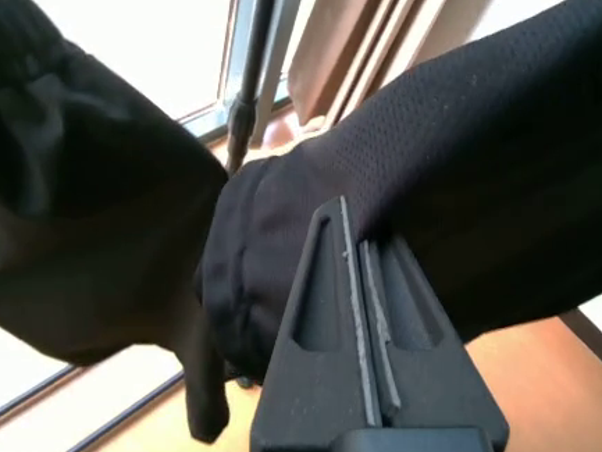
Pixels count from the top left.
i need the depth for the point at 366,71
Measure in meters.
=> Roughly 1.32 m
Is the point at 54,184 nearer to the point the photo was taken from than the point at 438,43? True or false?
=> True
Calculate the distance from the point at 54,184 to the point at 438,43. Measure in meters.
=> Roughly 1.33 m
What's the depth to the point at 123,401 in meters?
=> Roughly 1.08 m
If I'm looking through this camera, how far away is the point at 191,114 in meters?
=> Roughly 1.47 m
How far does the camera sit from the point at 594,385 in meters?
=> Roughly 1.35 m
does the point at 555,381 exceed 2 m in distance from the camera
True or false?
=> False
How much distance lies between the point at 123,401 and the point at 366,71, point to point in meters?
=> Roughly 1.10 m
